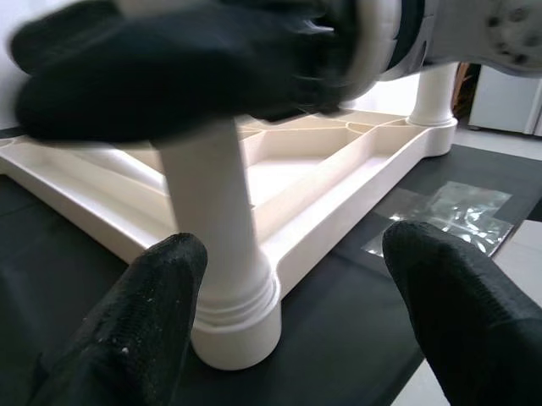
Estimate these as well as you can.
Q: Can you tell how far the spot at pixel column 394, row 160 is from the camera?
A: Around 0.368 m.
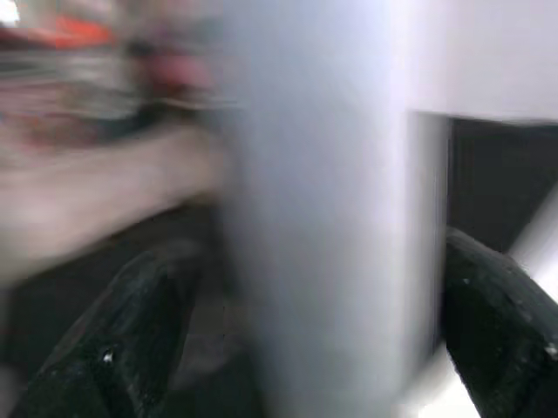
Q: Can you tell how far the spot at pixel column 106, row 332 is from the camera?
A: Around 0.062 m.
